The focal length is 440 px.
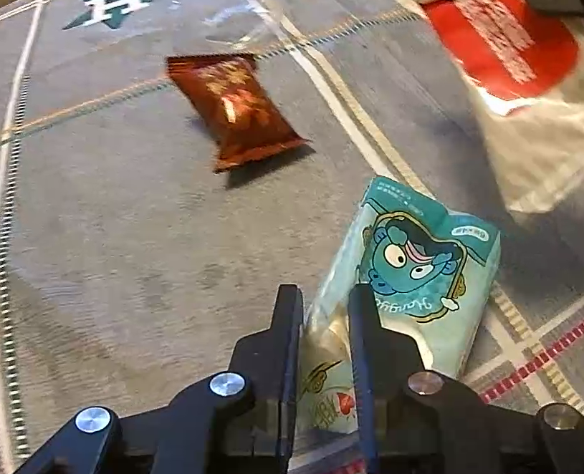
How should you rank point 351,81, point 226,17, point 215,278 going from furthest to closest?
point 226,17 > point 351,81 > point 215,278

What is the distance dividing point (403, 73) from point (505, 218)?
0.120 m

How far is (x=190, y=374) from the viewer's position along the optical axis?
16.1 cm

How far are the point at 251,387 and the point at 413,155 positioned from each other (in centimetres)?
16.9

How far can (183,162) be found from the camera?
22.4cm

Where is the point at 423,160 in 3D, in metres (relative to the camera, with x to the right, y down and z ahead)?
(0.067, -0.039, 0.215)

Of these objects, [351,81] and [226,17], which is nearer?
[351,81]

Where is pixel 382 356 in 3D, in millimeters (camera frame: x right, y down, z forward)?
(19, 26, 89)

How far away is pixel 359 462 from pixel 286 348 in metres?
0.073

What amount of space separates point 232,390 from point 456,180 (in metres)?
0.167

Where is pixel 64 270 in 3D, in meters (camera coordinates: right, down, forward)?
(-0.107, 0.018, 0.189)

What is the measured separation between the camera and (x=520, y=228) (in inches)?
7.35

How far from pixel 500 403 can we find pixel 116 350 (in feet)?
0.494

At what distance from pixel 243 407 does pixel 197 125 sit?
192mm

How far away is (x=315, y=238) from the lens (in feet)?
0.633

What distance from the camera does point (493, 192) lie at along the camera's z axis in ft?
0.655

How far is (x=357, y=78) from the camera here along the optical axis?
25.5cm

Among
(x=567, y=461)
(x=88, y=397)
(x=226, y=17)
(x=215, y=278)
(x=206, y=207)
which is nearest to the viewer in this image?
(x=567, y=461)

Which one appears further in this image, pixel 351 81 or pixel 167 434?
pixel 351 81

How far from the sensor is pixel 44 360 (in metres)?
0.164

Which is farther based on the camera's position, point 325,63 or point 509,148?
point 325,63

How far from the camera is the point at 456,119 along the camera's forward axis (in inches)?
9.05

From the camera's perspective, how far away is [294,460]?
0.141 m
